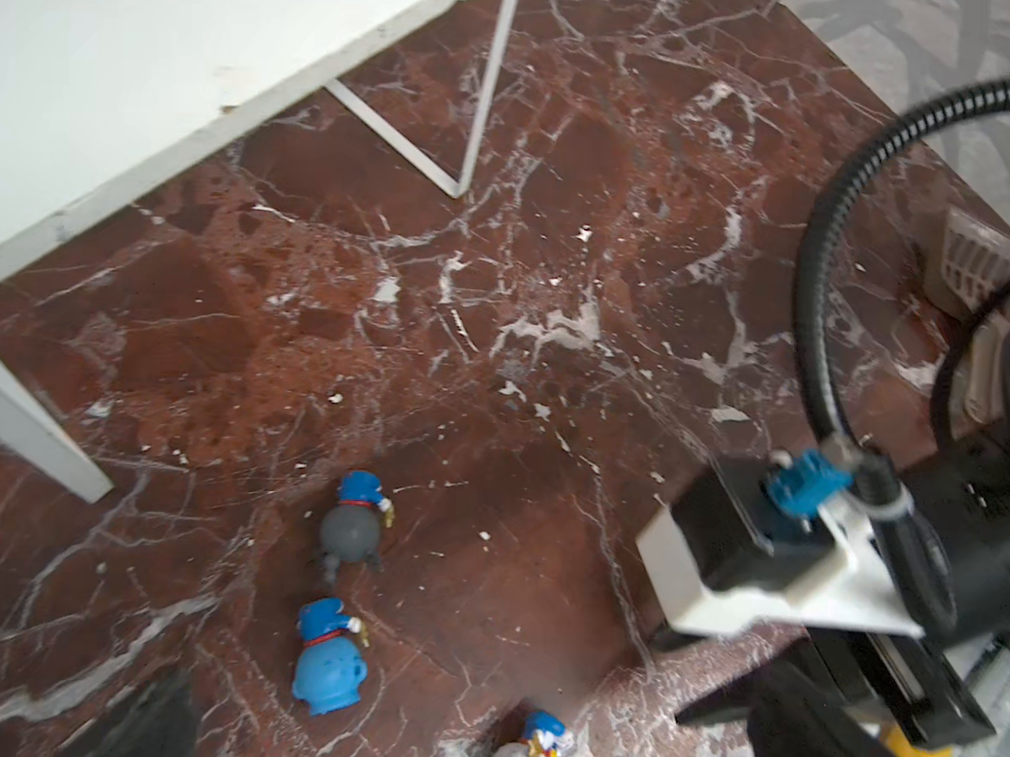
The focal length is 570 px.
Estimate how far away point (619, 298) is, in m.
0.410
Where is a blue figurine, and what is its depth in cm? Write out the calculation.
Pixel: (332, 669)
Edge pixels: (301, 655), (362, 660)
Size in the image = √((362 - 301)² + (660 - 655)²) = 61 px
Real size ≈ 2.8 cm
Depth = focal length · real size / size in the image = 570 · 2.8 / 61 = 26.2 cm
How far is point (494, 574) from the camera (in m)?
0.315
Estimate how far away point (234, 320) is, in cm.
34.5
